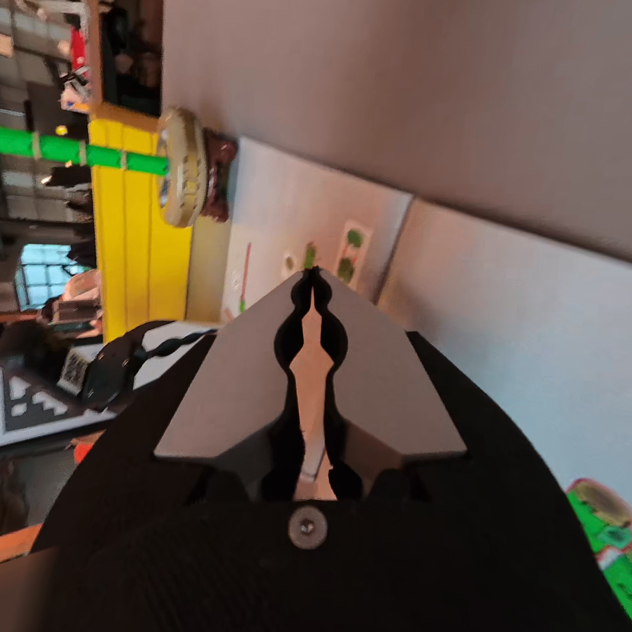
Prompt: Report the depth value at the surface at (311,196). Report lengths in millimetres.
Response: ~183 millimetres

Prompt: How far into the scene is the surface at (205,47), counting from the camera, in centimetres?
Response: ~32.4 centimetres

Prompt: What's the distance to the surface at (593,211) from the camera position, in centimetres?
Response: ~8.3 centimetres

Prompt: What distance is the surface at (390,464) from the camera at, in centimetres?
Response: ~6.6 centimetres

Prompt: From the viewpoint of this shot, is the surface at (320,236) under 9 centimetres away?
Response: no

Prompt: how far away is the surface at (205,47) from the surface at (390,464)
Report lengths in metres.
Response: ~0.424 metres

